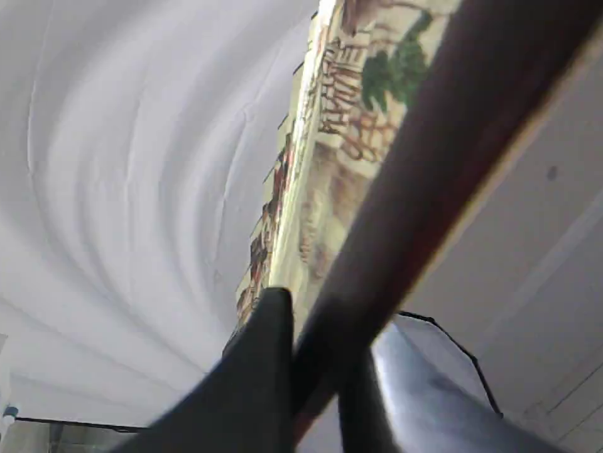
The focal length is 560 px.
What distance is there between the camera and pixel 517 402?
4.750 metres

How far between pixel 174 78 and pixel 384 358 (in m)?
1.370

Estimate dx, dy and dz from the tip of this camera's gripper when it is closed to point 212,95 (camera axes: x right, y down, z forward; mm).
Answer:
(-227, -351, 1291)

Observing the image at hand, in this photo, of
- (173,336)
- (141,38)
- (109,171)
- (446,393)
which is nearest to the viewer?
(446,393)

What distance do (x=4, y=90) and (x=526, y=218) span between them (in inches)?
114.28

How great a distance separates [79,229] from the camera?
1.676m

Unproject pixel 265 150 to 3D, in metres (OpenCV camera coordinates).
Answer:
(-0.100, -0.212, 1.558)

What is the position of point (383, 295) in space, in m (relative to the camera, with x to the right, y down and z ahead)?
(0.012, 0.010, 0.081)

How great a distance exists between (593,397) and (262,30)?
4018 millimetres

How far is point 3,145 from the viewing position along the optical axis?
1437 mm

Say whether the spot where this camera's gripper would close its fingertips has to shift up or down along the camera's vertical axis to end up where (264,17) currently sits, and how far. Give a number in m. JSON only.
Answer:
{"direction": "up", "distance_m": 0.507}

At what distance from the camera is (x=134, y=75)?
4.404 feet

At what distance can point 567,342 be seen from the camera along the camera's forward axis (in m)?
4.229

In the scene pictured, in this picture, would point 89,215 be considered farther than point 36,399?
No

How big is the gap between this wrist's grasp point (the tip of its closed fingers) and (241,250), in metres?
1.732

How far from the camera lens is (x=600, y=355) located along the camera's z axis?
4230mm

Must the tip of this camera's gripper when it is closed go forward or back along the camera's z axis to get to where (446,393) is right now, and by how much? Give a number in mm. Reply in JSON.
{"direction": "back", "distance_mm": 42}

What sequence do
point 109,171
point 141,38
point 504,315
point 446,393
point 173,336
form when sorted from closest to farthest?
point 446,393 < point 141,38 < point 109,171 < point 173,336 < point 504,315

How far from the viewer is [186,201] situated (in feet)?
5.456

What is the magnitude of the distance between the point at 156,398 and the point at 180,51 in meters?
1.555

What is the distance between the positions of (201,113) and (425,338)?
1.521m

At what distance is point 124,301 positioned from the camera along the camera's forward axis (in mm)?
1936

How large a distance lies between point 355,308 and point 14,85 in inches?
57.46

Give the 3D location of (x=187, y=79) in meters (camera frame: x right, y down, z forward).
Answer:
(-0.279, -0.359, 1.371)

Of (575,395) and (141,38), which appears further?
(575,395)

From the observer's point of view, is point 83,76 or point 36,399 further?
point 36,399

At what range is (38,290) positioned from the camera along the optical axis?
1821 mm
